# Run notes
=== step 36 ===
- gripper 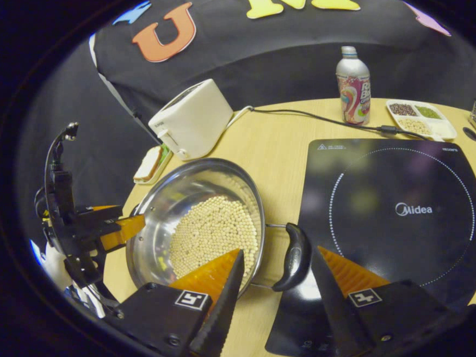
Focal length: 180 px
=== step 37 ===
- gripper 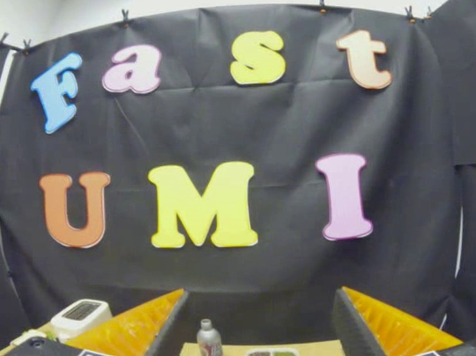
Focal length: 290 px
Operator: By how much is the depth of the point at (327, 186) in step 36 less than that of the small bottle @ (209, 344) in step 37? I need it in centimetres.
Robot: 39.8cm
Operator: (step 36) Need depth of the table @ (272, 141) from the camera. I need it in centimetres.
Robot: approx. 36.9cm
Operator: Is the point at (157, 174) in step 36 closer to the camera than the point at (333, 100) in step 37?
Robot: yep
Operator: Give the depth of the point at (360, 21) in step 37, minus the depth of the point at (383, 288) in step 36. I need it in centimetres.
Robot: 86.5cm
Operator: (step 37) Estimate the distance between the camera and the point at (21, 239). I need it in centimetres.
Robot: approx. 89.1cm
